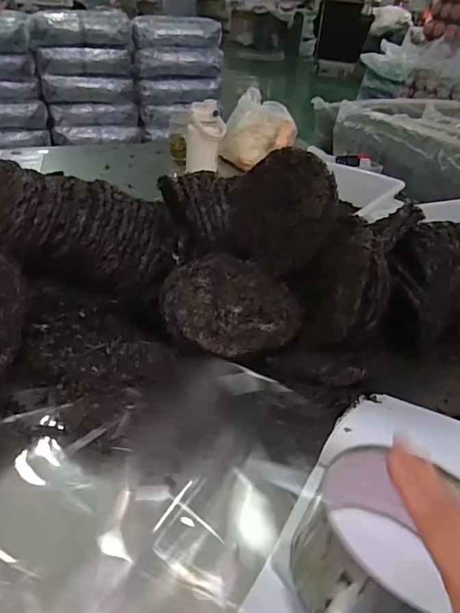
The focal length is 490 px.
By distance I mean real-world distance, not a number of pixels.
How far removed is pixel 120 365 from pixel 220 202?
339 millimetres

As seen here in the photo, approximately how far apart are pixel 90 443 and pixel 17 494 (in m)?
0.101

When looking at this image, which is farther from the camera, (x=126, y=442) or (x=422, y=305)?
(x=422, y=305)

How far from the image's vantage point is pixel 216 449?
637 mm

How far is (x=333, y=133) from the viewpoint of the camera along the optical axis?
1811mm

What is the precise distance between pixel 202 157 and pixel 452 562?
1.377 m

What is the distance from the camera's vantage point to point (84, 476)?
1.977ft

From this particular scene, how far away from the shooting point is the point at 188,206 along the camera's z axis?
0.849 metres

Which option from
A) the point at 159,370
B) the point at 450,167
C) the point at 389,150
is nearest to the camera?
the point at 159,370

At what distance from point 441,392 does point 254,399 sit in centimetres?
33.3

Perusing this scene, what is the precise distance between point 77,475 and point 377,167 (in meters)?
1.351

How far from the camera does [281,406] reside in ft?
2.197

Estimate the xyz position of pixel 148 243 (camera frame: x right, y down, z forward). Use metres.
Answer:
(-0.135, -0.104, 0.810)

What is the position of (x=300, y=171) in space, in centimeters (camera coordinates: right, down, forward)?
(11.1, -21.1, 76.8)

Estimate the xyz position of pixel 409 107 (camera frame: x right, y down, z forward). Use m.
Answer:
(0.724, -0.807, 1.986)

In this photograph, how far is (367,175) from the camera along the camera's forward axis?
136.7 cm

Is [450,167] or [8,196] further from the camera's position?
[450,167]

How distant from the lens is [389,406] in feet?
2.290

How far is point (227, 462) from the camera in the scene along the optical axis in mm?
626

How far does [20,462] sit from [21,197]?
37.1cm

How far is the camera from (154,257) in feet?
2.653

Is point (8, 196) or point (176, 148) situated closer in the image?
point (8, 196)

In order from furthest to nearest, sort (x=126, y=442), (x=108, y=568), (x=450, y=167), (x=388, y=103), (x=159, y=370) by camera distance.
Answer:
(x=388, y=103) > (x=450, y=167) > (x=159, y=370) > (x=126, y=442) > (x=108, y=568)
